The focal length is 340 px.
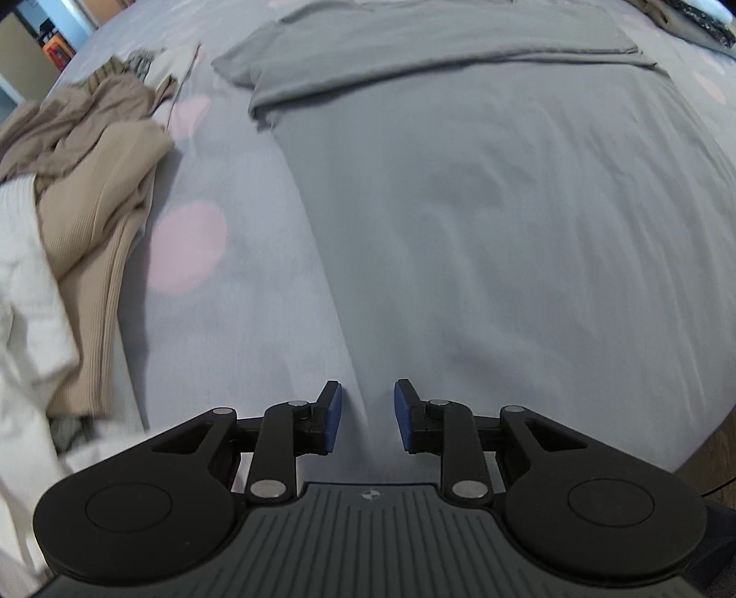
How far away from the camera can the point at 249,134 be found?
0.234 meters

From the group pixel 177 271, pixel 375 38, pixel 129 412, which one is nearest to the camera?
pixel 129 412

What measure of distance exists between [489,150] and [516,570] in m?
0.216

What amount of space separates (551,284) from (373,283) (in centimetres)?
9.9

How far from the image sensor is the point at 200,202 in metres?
0.221

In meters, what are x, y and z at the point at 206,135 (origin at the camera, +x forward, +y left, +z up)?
(0.244, 0.141, 0.149)

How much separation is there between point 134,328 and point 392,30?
13.35 inches

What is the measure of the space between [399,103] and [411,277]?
132mm

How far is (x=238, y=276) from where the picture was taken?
0.198 metres

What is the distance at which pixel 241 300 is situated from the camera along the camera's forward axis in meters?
0.194

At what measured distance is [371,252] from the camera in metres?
0.187

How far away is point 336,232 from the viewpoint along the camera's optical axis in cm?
19.4

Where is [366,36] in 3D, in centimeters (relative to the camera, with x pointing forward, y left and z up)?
(24.7, 0.3, 25.4)

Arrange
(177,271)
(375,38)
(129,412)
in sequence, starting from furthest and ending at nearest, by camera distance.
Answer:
(375,38)
(177,271)
(129,412)

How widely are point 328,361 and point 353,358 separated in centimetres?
1.4

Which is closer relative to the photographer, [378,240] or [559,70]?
[378,240]

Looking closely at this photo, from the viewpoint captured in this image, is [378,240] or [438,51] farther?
[438,51]

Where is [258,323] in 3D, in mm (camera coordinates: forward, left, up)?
(189, 64, -9)

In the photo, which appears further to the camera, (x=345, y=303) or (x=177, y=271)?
(x=177, y=271)

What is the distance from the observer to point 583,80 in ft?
0.695

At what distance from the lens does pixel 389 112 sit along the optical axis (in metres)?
0.211

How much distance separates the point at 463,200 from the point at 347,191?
69 millimetres

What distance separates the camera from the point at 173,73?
28.3 centimetres
